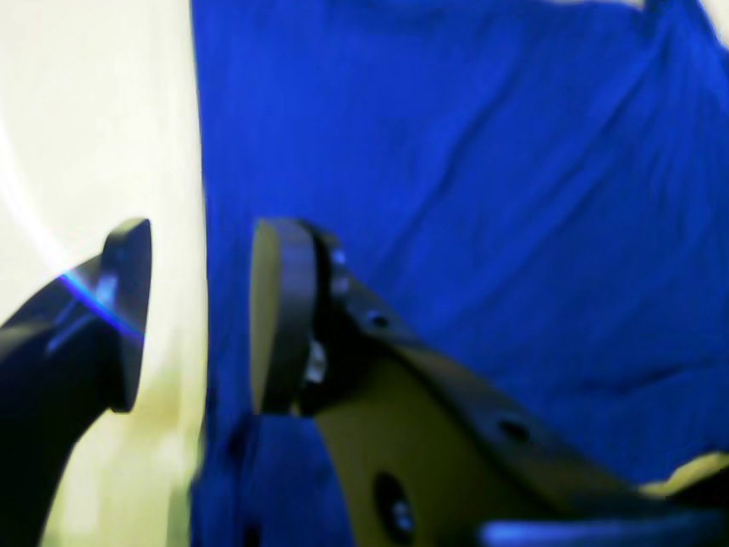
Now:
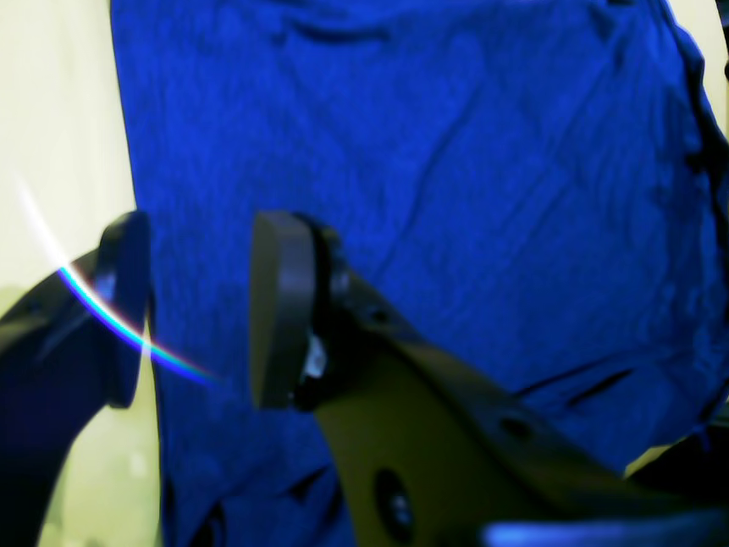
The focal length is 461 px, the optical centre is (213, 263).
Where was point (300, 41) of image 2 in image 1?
[344, 28]
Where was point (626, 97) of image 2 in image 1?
[667, 103]
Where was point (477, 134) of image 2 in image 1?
[507, 120]
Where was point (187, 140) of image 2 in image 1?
[243, 99]
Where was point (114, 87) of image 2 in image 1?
[187, 52]
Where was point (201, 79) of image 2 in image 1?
[257, 51]
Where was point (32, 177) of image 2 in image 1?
[119, 114]
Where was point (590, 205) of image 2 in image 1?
[626, 199]
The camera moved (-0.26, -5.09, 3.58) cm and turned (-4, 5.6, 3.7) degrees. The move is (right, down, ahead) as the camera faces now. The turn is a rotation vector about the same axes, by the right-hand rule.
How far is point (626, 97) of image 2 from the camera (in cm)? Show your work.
Same point in image 1: (667, 103)
Lens distortion: too large to triangulate
Estimated depth ~ 36.9 cm
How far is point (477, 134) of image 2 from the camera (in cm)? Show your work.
Same point in image 1: (507, 120)
Lens distortion: small
Corrected for the turn = (507, 120) rotated by (4, -5.6, -3.7) degrees = (443, 76)
Disparity in y = 76 - 134 = -58 px
Pixels from centre = 76 - 263 = -187 px
Depth = (focal length * move down - pixels from centre * move ahead) / disparity = (461 * (-5.09) - (-187) * 3.58) / (-58) = (-2346.49 - (-669.46)) / (-58) = -1677.03 / (-58) = 28.9 cm
